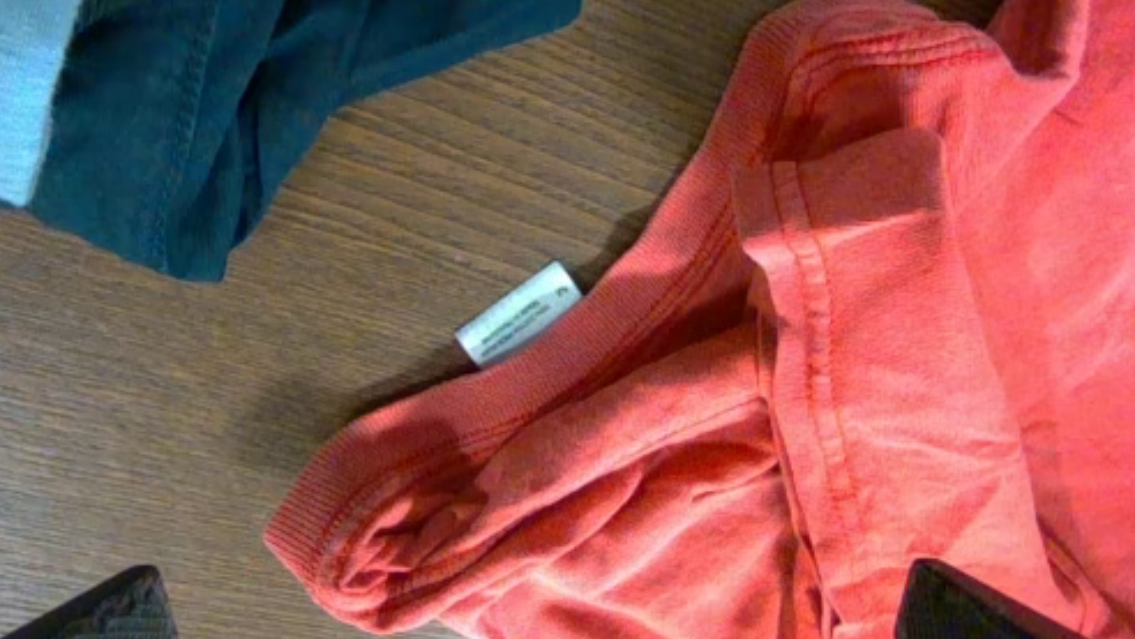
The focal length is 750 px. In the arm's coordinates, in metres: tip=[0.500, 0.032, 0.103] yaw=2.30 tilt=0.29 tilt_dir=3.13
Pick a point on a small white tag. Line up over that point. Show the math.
Small white tag: at (531, 305)
Spot straight below the gripper: (461, 370)
Gap right in the image: about 0.019 m
Gap up in the image: about 0.017 m
Image right, in the arm's axes = (cos(yaw), sin(yaw)) = (cos(2.30), sin(2.30)) = (-0.666, 0.746)
Image up, in the arm's axes = (-sin(yaw), cos(yaw)) = (-0.746, -0.666)
Move = gap right * image right + gap up * image up = 0.019 * (-0.666, 0.746) + 0.017 * (-0.746, -0.666) = (-0.025, 0.003) m
Target = tip + move = (0.500, 0.032) + (-0.025, 0.003) = (0.475, 0.035) m
Distance to move = sqrt((-0.025)^2 + 0.003^2) = 0.025 m
Lined up already (within 0.02 m)? 0.025 >= 0.02, so no
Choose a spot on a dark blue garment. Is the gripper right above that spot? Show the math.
Dark blue garment: at (254, 21)
Spot straight below the gripper: (461, 370)
Gap right in the image: about -0.041 m
Gap up in the image: about 0.079 m
Image right, in the arm's axes = (cos(yaw), sin(yaw)) = (cos(2.30), sin(2.30)) = (-0.666, 0.746)
Image up, in the arm's axes = (-sin(yaw), cos(yaw)) = (-0.746, -0.666)
Move = gap right * image right + gap up * image up = -0.041 * (-0.666, 0.746) + 0.079 * (-0.746, -0.666) = (-0.032, -0.083) m
Target = tip + move = (0.500, 0.032) + (-0.032, -0.083) = (0.468, -0.051) m
Distance to move = sqrt((-0.032)^2 + (-0.083)^2) = 0.089 m
Lined up (within 0.02 m)? 0.089 >= 0.02, so no
